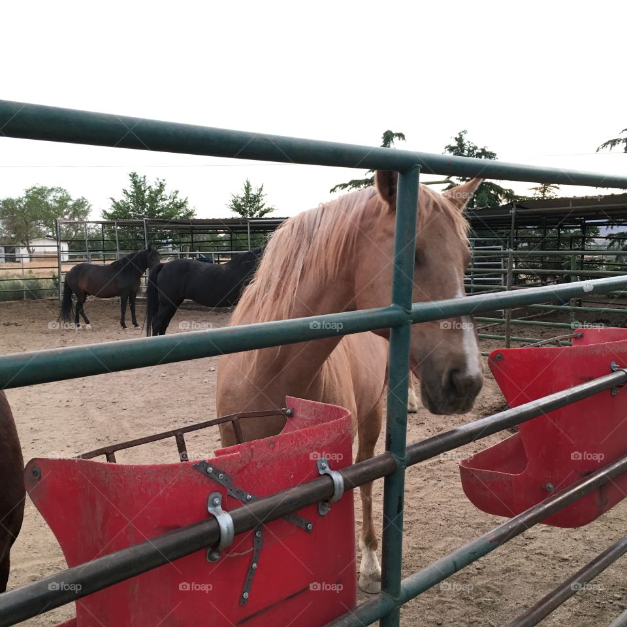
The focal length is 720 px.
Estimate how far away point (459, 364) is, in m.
2.416
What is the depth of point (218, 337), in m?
1.870
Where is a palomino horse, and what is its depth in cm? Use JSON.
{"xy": [350, 283], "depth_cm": 290.6}
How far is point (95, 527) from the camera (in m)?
1.941
